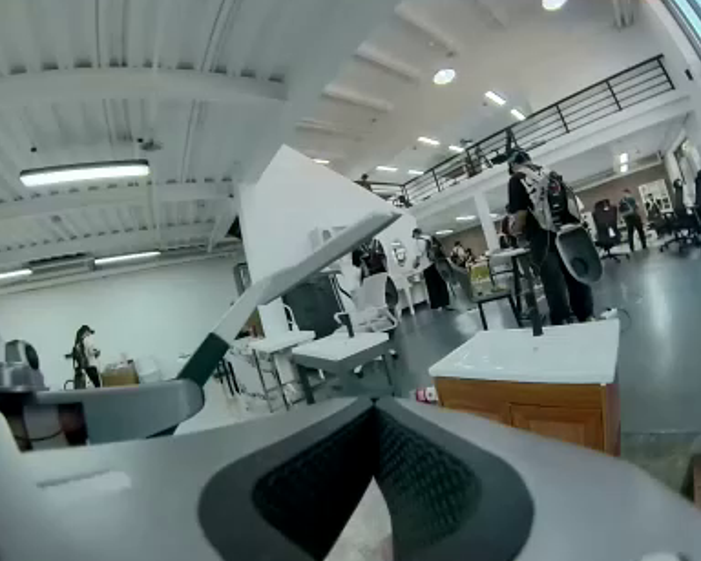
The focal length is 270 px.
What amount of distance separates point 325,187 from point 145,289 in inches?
157.81

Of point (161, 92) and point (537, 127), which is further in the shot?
point (537, 127)

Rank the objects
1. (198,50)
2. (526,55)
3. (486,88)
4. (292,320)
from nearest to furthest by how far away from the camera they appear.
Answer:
(198,50)
(292,320)
(526,55)
(486,88)

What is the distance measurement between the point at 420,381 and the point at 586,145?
5.569 m

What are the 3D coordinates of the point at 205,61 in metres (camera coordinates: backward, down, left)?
(-1.443, -1.459, 1.027)

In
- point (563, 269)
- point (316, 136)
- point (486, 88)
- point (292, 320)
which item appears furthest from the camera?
point (316, 136)

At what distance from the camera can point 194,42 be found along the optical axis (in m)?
1.277

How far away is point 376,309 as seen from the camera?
8.364 ft

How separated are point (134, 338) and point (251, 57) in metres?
5.282

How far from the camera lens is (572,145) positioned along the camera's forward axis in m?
4.031

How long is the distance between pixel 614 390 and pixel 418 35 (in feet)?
22.887

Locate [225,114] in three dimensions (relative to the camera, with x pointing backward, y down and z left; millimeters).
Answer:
(-2082, -1435, 1130)

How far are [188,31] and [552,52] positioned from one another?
673.6 cm

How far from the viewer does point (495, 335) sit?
1.058 meters

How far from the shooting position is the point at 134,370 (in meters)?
4.488

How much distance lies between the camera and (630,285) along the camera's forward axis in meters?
2.139

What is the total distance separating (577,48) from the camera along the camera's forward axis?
3.343m

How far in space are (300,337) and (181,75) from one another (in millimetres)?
2319

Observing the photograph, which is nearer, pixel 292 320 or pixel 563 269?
pixel 563 269

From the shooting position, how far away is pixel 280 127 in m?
2.176

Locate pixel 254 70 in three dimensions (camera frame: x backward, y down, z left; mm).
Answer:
(-1682, -1544, 750)

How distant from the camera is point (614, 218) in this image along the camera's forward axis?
10.906ft

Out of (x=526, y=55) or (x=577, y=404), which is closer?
(x=577, y=404)
